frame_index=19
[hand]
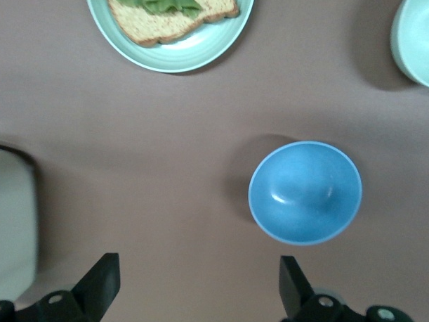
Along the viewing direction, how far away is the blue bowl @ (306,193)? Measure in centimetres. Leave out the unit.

37.1

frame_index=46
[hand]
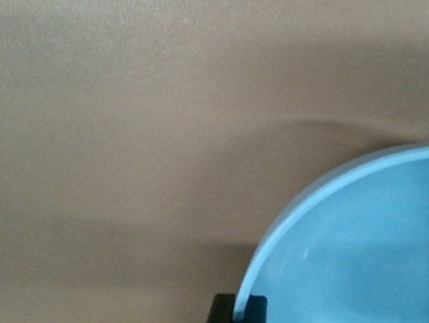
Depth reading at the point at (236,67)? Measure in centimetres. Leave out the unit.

17.5

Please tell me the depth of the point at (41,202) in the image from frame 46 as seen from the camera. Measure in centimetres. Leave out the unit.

20.5

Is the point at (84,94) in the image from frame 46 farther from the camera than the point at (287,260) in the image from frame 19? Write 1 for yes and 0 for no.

1

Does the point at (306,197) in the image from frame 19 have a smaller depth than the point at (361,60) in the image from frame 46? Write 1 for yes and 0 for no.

0

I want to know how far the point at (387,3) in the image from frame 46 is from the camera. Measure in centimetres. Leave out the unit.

16.0

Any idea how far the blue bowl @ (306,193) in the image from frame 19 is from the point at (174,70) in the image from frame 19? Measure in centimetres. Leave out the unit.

23.7

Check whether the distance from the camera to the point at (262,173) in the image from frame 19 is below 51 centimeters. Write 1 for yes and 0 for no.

1

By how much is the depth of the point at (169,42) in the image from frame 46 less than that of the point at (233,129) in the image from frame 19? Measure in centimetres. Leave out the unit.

19.2

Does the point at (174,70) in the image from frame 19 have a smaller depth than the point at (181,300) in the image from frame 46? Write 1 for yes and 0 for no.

0

